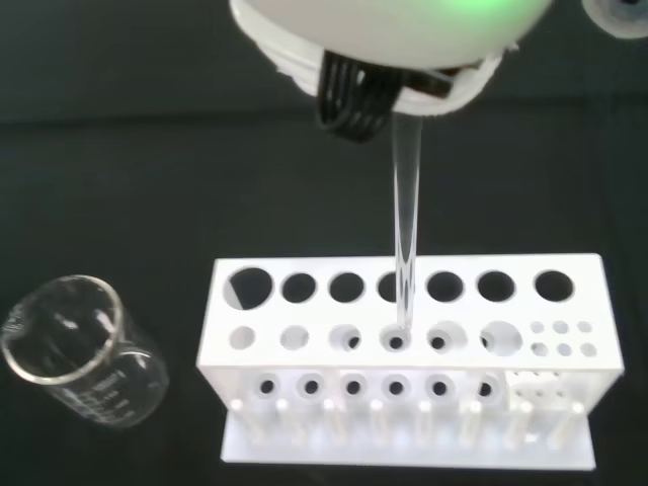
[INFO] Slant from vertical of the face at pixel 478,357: 81 degrees
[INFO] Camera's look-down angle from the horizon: 57 degrees
